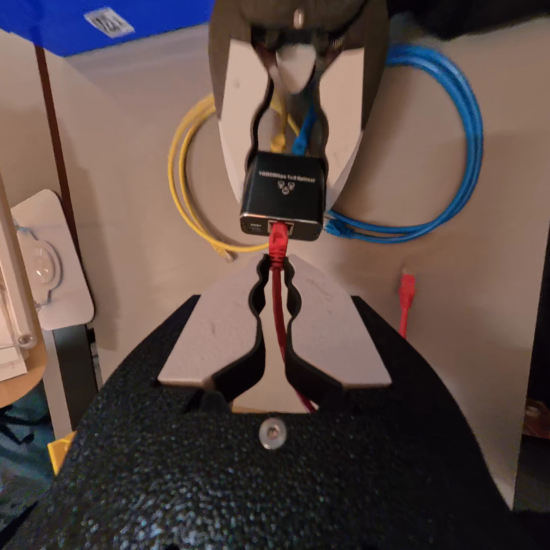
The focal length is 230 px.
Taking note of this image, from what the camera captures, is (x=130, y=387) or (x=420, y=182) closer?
(x=130, y=387)

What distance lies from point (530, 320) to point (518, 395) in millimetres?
74

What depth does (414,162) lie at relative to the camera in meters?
0.216

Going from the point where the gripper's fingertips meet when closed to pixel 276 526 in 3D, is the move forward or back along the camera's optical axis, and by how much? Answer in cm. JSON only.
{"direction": "back", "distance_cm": 10.5}

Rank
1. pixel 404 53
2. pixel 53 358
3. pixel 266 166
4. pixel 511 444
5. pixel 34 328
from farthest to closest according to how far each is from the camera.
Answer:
pixel 53 358 → pixel 34 328 → pixel 511 444 → pixel 404 53 → pixel 266 166

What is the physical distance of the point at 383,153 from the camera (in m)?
0.222

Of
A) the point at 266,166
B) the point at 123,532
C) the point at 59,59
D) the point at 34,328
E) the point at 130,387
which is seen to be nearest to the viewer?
the point at 123,532

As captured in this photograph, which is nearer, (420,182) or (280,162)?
(280,162)

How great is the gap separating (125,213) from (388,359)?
0.385 m

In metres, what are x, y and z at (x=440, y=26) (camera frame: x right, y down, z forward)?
(0.132, -0.199, 0.185)

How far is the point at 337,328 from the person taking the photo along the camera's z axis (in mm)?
79

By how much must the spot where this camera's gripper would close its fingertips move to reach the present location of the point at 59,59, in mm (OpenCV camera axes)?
(-306, -295, 184)

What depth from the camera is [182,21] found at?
25.3 cm

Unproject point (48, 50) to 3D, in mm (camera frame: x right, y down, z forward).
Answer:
(-303, -301, 309)

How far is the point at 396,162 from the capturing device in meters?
0.220

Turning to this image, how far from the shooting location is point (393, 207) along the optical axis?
0.227 metres

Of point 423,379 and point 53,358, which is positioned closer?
point 423,379

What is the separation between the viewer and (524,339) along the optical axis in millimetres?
210

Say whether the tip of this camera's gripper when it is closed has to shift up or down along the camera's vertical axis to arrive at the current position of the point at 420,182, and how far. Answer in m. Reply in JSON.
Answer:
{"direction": "up", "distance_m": 0.076}

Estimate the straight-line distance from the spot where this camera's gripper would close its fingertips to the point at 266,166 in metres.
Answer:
0.064

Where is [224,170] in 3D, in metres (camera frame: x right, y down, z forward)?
(-0.060, -0.125, 0.277)

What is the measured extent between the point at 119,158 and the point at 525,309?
496 mm

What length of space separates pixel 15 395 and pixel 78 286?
0.166 m

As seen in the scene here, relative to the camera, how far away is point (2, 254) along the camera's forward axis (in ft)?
0.875

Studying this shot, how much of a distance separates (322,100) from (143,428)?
0.605 ft

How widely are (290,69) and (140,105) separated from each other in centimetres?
24.6

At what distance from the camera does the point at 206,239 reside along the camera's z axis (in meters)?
0.276
